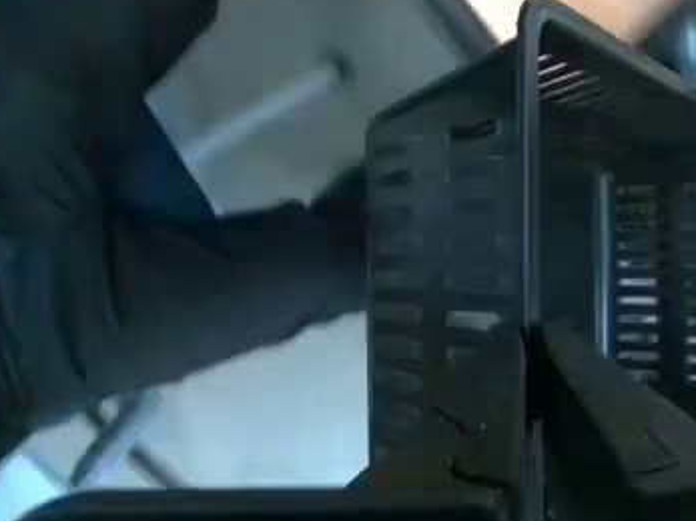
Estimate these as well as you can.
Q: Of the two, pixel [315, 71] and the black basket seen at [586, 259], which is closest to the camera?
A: When pixel [315, 71] and the black basket seen at [586, 259] are compared by distance to the camera, the closer is the black basket seen at [586, 259].
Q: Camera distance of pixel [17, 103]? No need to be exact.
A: As far as I can tell, pixel [17, 103] is 43 centimeters from the camera.
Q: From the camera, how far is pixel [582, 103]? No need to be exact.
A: The depth at pixel [582, 103] is 16 centimeters.
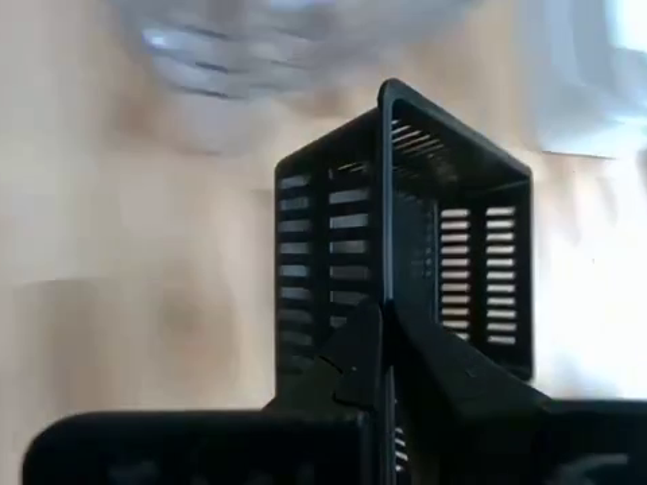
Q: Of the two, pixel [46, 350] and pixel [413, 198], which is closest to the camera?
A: When pixel [46, 350] and pixel [413, 198] are compared by distance to the camera, the closer is pixel [413, 198].
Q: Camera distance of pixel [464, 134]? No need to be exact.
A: As far as I can tell, pixel [464, 134] is 16 centimeters from the camera.
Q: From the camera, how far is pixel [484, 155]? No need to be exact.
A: The depth at pixel [484, 155] is 18 centimeters.
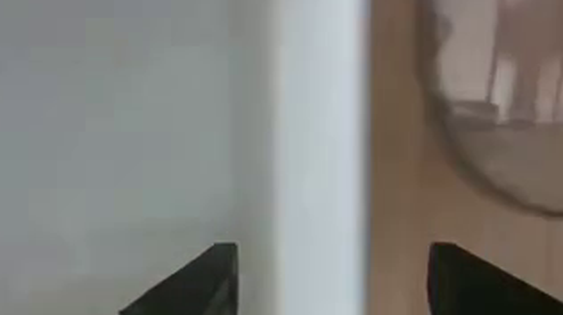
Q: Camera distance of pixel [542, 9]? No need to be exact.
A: As far as I can tell, pixel [542, 9] is 16 centimeters from the camera.
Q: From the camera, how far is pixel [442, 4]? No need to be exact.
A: The depth at pixel [442, 4] is 16 centimeters.
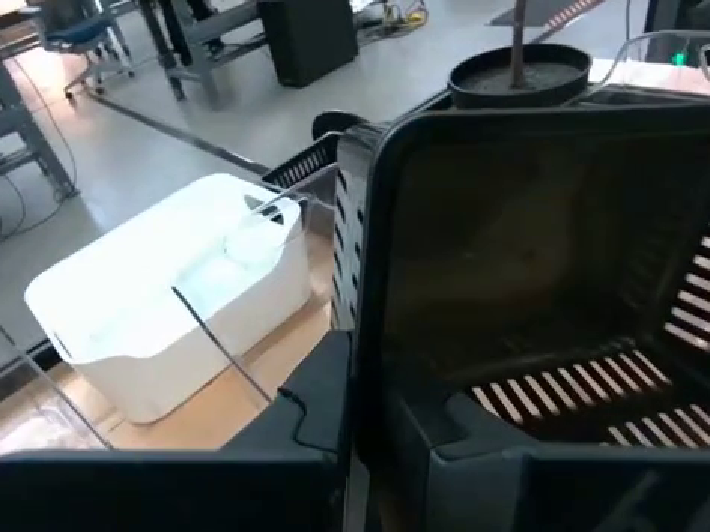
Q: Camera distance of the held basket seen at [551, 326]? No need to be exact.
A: As far as I can tell, the held basket seen at [551, 326] is 20 centimeters from the camera.
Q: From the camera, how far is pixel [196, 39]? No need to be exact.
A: The depth at pixel [196, 39] is 306 centimeters.
